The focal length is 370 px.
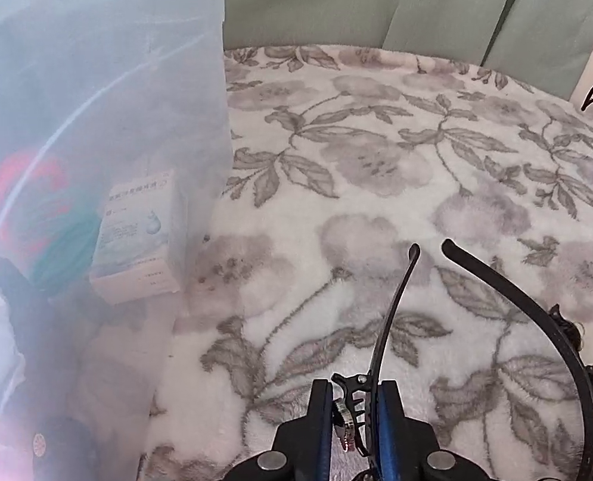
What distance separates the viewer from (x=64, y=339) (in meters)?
0.167

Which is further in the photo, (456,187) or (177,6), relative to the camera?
(456,187)

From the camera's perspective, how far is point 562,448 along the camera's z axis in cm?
11.2

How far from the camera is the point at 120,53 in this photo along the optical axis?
89 millimetres

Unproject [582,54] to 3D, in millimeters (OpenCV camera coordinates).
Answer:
(309, -235, 284)

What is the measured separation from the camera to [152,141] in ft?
0.426

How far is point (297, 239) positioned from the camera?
7.83 inches

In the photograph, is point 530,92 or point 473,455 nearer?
point 473,455

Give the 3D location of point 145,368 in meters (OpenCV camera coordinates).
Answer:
(-0.074, 0.057, 0.156)

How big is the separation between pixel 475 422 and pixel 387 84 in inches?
11.69

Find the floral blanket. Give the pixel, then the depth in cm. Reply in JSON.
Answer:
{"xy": [381, 174], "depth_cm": 23.1}

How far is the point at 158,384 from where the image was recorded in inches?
5.93

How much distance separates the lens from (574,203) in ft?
0.697

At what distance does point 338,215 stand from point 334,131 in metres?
0.088

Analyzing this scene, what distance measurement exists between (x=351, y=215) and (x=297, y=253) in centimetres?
4.1

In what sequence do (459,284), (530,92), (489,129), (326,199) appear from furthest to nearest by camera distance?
(530,92)
(489,129)
(326,199)
(459,284)

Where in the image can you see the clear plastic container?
(53, 125)

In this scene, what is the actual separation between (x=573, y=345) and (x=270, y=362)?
0.461ft

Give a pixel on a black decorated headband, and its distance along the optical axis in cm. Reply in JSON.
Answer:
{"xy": [524, 299], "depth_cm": 14.3}

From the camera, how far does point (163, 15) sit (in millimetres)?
103

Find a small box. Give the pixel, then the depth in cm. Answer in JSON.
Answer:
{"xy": [137, 236], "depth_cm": 17.5}
